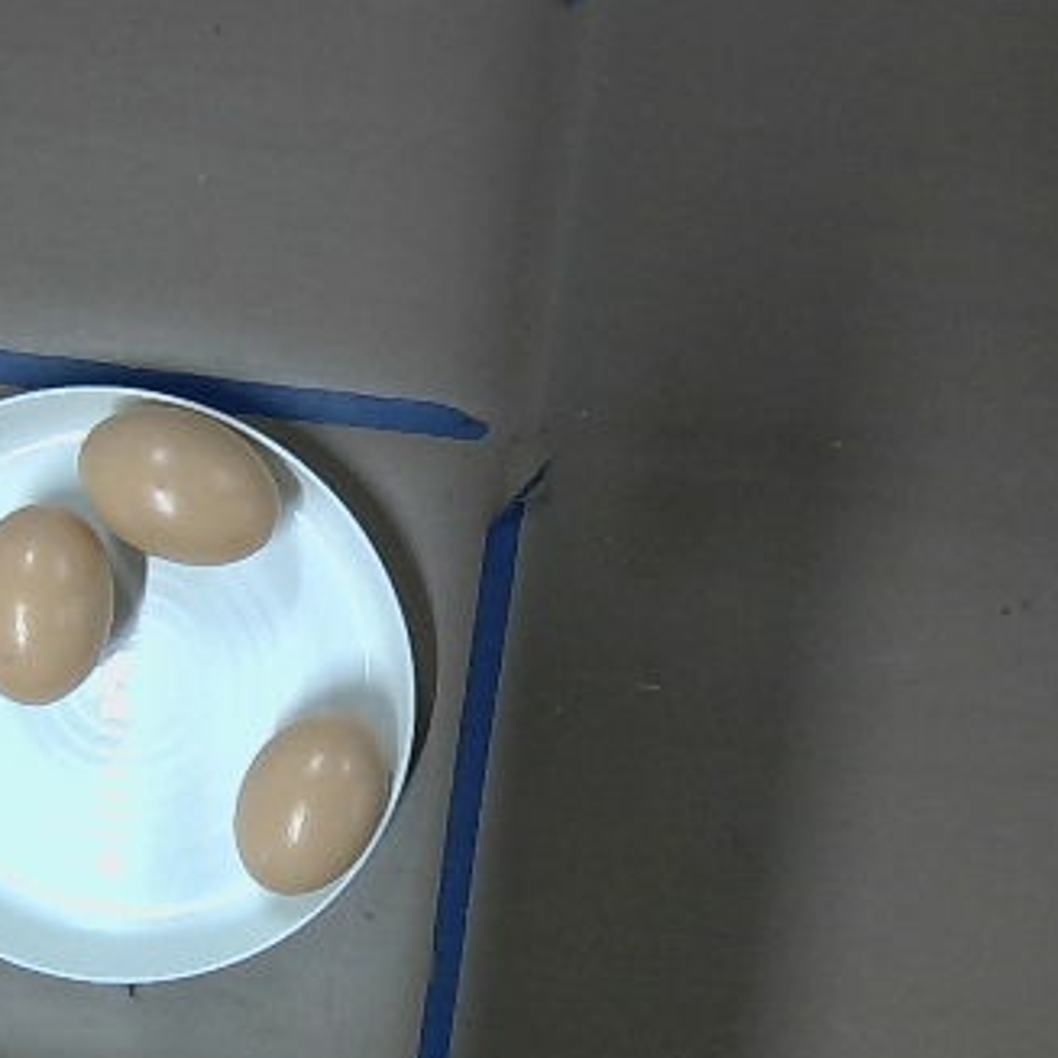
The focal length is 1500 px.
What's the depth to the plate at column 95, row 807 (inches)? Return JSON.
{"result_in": 18.5}
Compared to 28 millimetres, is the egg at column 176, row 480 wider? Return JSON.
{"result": true}
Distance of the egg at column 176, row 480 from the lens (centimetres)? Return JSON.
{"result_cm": 41.2}
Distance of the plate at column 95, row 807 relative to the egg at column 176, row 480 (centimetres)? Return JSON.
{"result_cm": 11.8}
